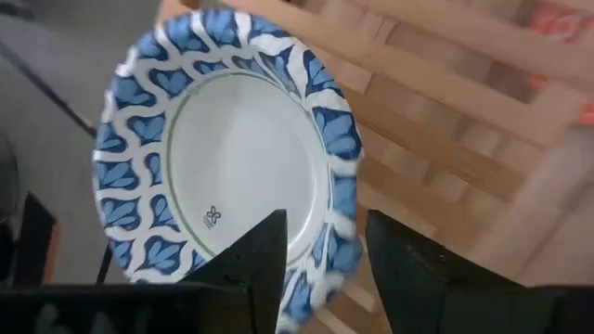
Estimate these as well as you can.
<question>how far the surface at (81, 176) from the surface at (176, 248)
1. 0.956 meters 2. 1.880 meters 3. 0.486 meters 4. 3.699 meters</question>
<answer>2.</answer>
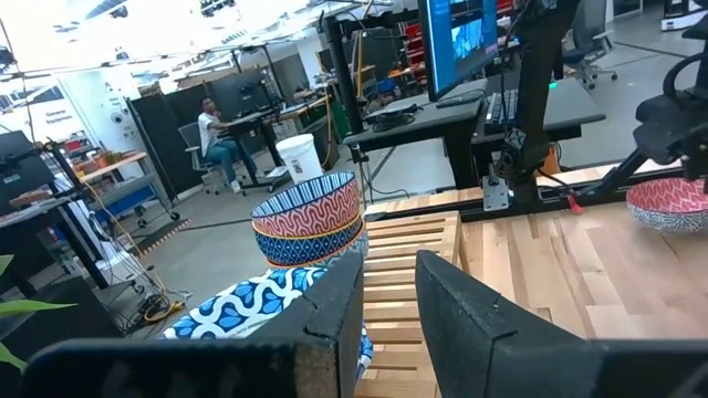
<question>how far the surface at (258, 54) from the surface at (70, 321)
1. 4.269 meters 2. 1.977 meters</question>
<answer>1.</answer>
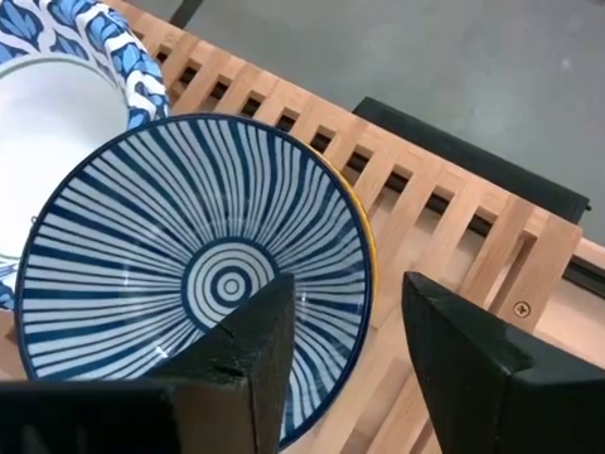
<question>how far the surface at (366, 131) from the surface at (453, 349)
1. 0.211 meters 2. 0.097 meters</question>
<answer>1.</answer>
